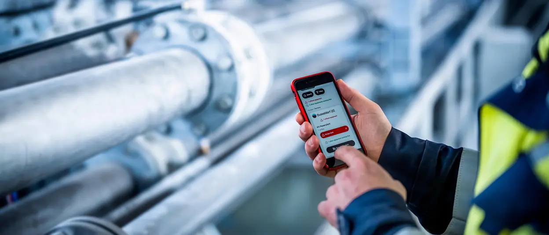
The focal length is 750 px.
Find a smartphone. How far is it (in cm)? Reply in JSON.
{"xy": [327, 115], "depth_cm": 99.5}
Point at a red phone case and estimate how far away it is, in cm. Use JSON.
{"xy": [306, 118], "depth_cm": 98.5}
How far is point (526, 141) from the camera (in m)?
0.802
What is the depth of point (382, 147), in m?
1.037
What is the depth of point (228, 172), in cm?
141.1
